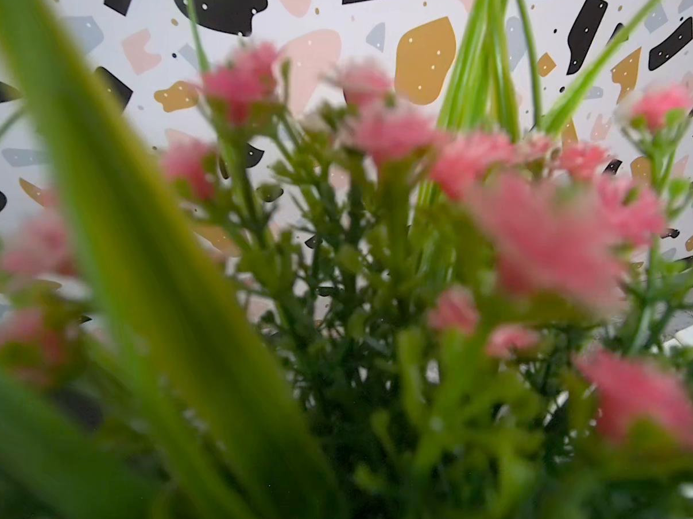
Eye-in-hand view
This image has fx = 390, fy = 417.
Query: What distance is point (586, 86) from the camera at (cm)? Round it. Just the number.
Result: 34
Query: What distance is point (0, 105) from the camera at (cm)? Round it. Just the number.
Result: 31
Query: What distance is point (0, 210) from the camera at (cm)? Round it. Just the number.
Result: 36
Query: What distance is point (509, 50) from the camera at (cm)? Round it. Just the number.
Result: 33
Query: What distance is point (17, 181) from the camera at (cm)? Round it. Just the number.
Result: 34
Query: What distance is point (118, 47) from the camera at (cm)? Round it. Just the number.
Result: 30
